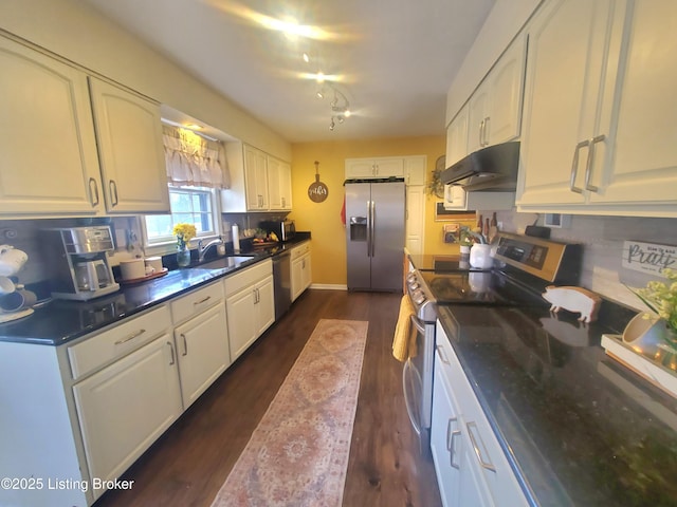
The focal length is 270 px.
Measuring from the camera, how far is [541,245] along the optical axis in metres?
1.45

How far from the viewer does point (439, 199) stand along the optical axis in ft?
13.4

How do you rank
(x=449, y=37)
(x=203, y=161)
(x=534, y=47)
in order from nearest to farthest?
(x=534, y=47), (x=449, y=37), (x=203, y=161)

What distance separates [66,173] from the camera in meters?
1.31

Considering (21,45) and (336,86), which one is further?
(336,86)

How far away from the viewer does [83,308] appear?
4.36 feet

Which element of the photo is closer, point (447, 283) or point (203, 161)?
point (447, 283)

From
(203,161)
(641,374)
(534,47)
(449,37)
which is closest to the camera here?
(641,374)

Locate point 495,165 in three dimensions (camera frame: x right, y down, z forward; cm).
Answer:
(71, -40, 122)

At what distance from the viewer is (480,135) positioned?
165 cm

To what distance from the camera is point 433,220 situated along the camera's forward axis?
4164 mm

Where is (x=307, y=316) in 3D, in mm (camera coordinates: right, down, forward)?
(-398, 803, 3434)

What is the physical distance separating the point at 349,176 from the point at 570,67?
346cm

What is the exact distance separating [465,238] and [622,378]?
175cm

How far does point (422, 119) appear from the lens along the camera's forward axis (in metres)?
3.26

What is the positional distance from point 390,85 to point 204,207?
2.21 meters

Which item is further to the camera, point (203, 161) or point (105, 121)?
point (203, 161)

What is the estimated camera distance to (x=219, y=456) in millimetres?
1499

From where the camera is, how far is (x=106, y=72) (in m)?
1.47

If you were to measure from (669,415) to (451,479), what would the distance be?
2.33 ft

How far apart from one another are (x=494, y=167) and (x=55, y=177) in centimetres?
204

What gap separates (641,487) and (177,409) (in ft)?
6.48

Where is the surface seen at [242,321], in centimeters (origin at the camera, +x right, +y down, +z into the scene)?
(-84, 60, 237)
